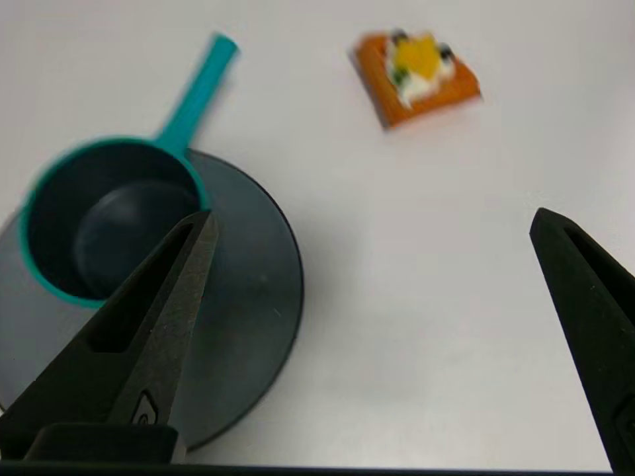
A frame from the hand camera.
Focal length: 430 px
Query: Depth reading at the saucepan at (108, 225)? A rough figure will do.
Result: 14 inches
Query: What's the z-distance of pixel (200, 127) from the camera? A rough figure will do.
Result: 15 inches
Query: What's the distance from my viewpoint to the plate at (253, 284)? A rough figure will do.
Result: 13 inches
Query: What depth does the camera see pixel (223, 303) at? A rough figure will do.
Result: 13 inches
Query: Give the depth of pixel (560, 113) relative to the camera. A rough figure will do.
Result: 17 inches
Query: How far back from the lens is pixel (414, 365)? A rough figure will do.
Result: 13 inches
